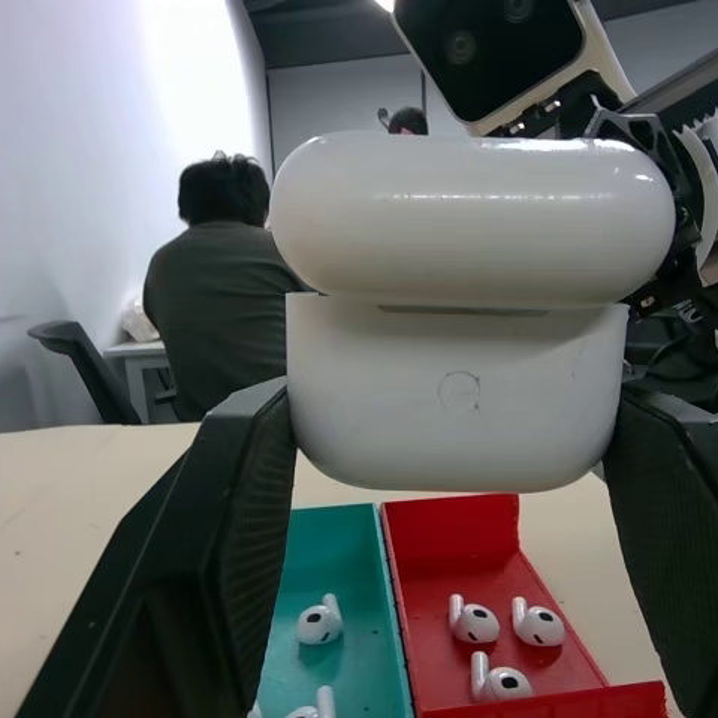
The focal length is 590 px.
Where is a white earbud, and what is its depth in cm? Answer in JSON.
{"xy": [473, 624], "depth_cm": 27.4}
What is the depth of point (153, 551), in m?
0.062
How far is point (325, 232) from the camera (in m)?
0.075
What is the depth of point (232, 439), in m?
0.077
